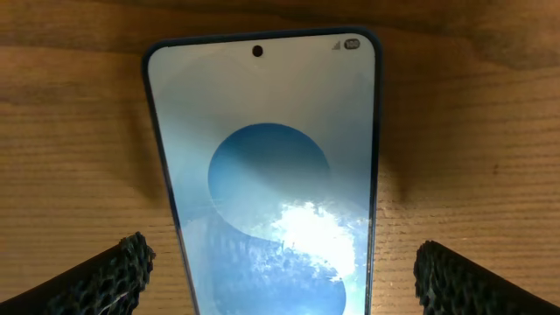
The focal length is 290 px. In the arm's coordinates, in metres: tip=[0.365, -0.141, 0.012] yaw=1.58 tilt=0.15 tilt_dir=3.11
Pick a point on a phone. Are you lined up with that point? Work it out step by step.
Phone: at (280, 279)
Where the gripper would land: (279, 236)
Gap right in the picture ≈ 0.000 m
Gap up in the picture ≈ -0.021 m
Picture right, in the arm's axes = (cos(yaw), sin(yaw)) = (cos(1.58), sin(1.58)) = (-0.009, 1.000)
Picture up, in the arm's axes = (-sin(yaw), cos(yaw)) = (-1.000, -0.009)
Move = gap right × picture right + gap up × picture up = 0.000 × (-0.009, 1.000) + (-0.021) × (-1.000, -0.009) = (0.021, 0.000) m
Target = tip + move = (0.365, -0.141) + (0.021, 0.000) = (0.386, -0.141) m
Length of the move = √(0.021² + 0.000²) = 0.021 m
Lined up (within 0.02 m)? 0.021 ≥ 0.02, so no
